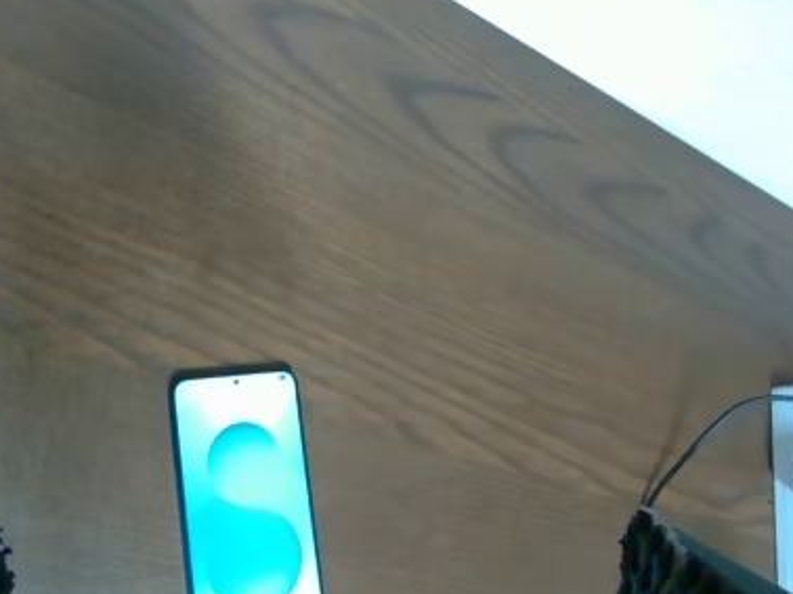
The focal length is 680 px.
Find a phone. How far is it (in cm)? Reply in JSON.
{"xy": [242, 467], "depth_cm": 37.4}
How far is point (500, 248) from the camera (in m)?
0.508
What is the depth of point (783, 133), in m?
0.617
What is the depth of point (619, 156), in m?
0.598
